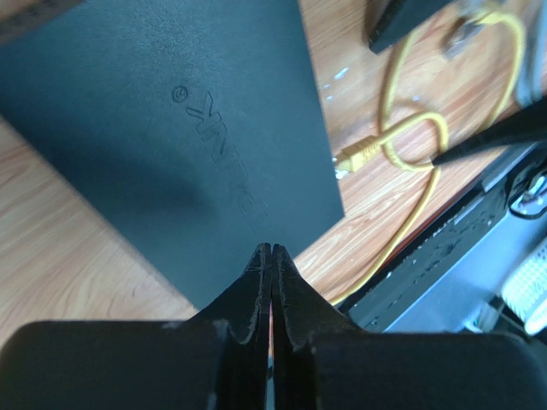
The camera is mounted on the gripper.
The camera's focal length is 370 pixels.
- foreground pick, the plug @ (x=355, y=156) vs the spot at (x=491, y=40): the plug @ (x=355, y=156)
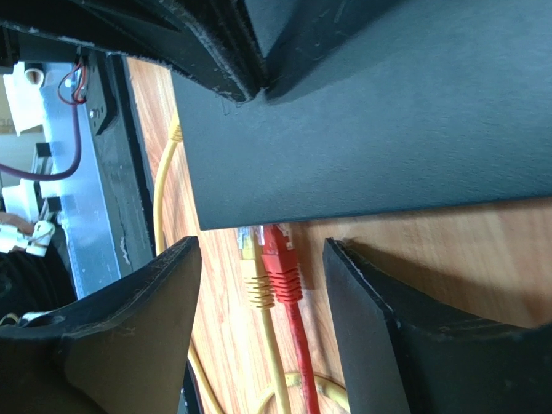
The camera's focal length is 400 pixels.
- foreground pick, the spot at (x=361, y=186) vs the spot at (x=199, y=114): the spot at (x=361, y=186)
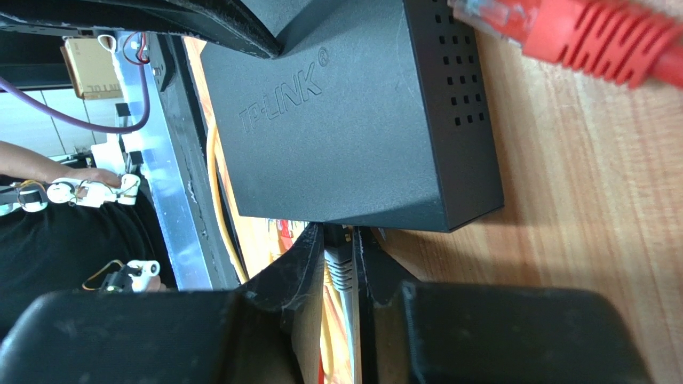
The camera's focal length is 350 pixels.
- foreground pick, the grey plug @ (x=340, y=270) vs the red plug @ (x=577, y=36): the red plug
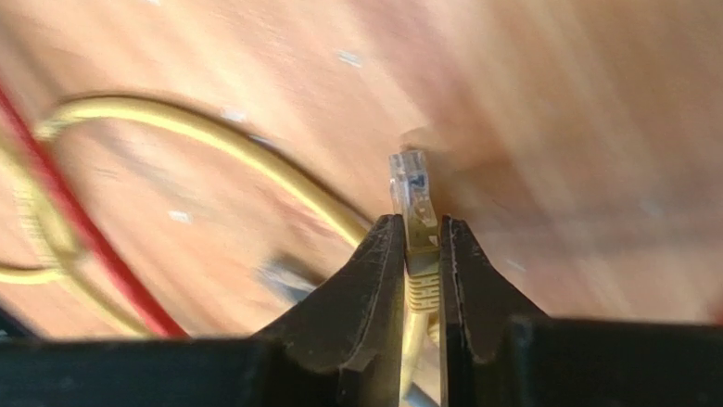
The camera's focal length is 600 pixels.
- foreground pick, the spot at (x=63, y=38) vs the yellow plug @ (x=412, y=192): the yellow plug @ (x=412, y=192)
